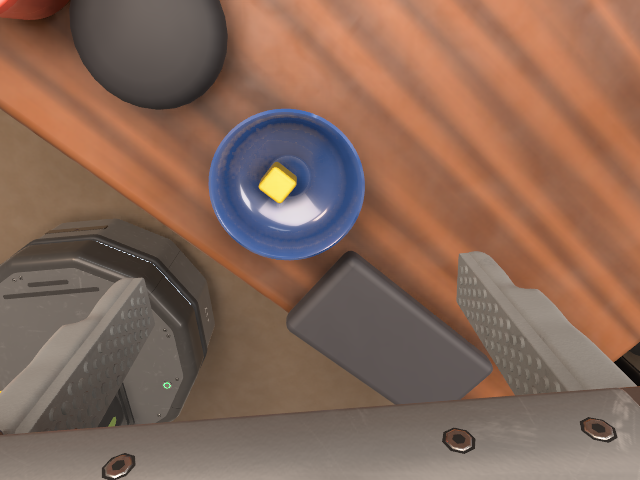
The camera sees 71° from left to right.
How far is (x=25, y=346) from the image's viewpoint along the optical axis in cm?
96.6

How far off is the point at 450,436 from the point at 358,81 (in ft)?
1.005

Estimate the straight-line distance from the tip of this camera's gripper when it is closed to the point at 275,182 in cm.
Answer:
18.2

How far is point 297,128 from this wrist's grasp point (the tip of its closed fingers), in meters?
0.195

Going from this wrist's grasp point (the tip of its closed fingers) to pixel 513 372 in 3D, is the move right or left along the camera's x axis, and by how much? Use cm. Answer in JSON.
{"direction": "right", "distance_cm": 5.7}

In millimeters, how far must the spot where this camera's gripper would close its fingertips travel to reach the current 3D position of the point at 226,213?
182

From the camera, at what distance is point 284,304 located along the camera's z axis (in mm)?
404

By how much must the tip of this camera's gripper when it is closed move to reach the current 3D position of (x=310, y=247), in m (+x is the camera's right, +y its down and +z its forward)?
(-0.001, -0.012, 0.178)

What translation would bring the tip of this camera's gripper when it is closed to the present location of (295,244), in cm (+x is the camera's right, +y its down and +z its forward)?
(-1.3, -1.4, 18.4)

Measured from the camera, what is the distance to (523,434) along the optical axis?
6.7 cm

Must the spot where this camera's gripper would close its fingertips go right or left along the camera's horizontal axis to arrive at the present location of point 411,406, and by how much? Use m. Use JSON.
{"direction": "right", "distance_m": 0.021}

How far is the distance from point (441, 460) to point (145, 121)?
33.8 cm

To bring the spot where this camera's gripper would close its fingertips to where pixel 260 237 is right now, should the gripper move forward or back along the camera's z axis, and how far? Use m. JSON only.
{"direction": "forward", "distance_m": 0.183}

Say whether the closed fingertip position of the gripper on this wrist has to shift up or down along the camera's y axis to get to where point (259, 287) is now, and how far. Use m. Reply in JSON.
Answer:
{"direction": "down", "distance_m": 0.024}

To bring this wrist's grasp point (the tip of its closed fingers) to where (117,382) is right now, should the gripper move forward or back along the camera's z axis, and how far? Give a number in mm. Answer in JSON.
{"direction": "back", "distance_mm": 30}

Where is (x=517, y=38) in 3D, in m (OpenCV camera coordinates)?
(0.144, -0.147, 0.328)

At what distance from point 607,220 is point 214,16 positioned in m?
0.350

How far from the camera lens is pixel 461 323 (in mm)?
416

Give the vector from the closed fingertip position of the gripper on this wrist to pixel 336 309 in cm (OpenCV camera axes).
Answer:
(2.0, 4.1, 21.5)

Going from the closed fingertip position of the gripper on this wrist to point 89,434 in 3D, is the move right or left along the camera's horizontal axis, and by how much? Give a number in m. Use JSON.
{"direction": "left", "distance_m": 0.031}
